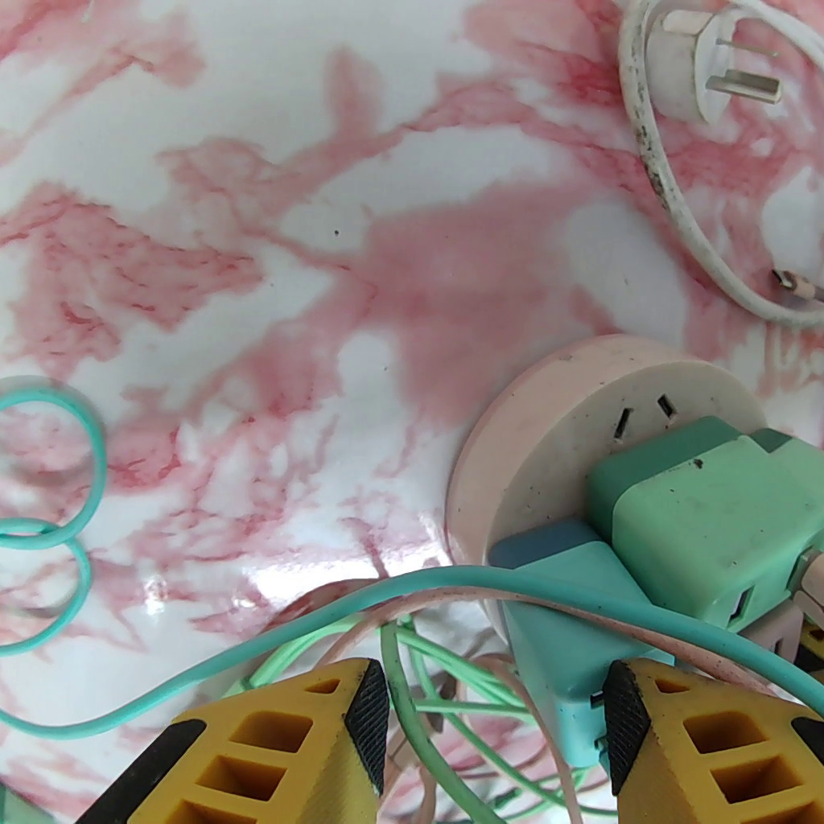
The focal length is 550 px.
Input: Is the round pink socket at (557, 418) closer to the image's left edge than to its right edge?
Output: No
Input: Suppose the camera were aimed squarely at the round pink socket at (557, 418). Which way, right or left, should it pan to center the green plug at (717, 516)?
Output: Right
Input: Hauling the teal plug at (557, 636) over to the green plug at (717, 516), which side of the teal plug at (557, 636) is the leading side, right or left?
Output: Right
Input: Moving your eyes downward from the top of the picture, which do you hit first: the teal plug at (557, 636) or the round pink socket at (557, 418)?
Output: The round pink socket
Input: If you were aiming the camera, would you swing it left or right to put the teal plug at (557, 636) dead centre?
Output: Right
